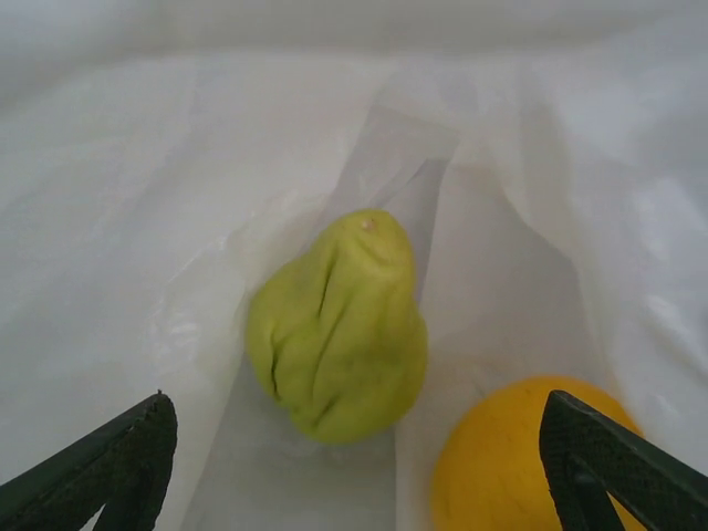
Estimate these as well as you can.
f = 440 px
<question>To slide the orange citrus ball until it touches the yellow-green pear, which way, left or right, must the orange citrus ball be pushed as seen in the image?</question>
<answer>left</answer>
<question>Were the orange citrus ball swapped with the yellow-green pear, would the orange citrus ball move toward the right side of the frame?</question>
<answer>no</answer>
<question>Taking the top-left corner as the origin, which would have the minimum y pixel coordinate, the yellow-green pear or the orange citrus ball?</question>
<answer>the yellow-green pear</answer>
